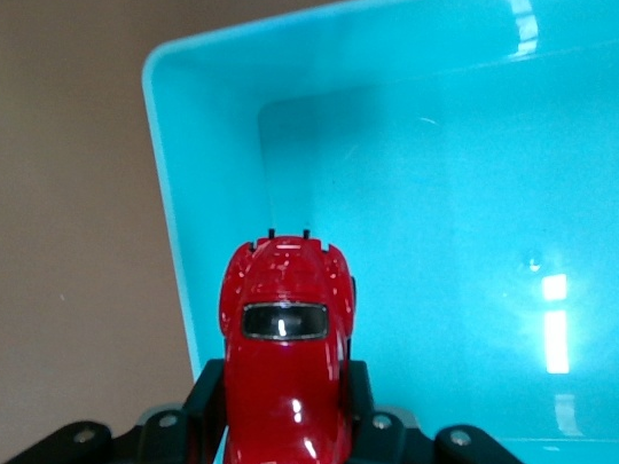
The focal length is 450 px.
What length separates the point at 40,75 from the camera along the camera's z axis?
310 mm

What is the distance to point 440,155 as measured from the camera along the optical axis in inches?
9.93

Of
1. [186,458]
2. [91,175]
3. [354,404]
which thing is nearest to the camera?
[186,458]

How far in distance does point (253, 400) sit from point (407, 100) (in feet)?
0.616

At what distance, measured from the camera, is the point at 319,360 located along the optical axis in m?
0.134

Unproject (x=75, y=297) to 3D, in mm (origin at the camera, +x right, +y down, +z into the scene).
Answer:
(-176, 49, 335)

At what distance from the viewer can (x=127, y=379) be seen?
33.5cm

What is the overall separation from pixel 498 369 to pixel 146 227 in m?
0.246

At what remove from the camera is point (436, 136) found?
0.251 meters

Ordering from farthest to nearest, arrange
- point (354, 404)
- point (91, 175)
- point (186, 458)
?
1. point (91, 175)
2. point (354, 404)
3. point (186, 458)

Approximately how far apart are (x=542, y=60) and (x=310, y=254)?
7.09 inches

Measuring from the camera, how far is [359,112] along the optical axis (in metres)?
0.260

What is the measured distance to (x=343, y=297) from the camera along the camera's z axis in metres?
0.147

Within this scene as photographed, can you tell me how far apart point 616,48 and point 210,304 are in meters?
0.239

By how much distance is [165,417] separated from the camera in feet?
0.389

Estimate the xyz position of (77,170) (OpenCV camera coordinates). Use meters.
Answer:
(-0.165, -0.044, 0.315)

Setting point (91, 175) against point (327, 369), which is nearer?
point (327, 369)

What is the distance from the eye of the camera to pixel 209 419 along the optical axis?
0.131 meters

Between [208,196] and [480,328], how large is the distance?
0.576ft

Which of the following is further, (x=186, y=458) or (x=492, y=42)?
(x=492, y=42)

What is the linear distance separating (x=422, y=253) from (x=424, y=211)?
0.026 m

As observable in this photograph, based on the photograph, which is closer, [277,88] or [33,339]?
[277,88]

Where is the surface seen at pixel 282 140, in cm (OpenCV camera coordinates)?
(-1.7, -5.7, 27.3)
